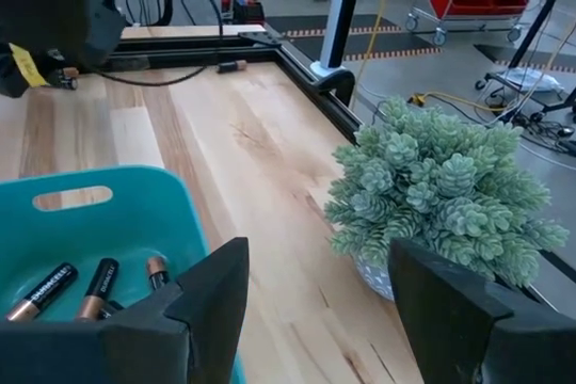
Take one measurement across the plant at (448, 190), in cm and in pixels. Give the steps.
Physical size ≈ 12.1 cm
Endpoints: (345, 173), (541, 206)
Size in the image = √((541 − 345)² + (206 − 173)²) = 199 px
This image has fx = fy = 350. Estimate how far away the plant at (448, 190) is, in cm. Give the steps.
Depth = focal length × physical size / size in the image = 350 × 12.1 / 199 = 21.3 cm
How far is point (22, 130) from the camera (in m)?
0.375
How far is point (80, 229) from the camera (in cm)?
24.7
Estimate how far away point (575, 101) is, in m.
2.552
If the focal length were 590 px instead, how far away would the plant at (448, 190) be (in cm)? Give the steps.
Depth = focal length × physical size / size in the image = 590 × 12.1 / 199 = 35.9 cm
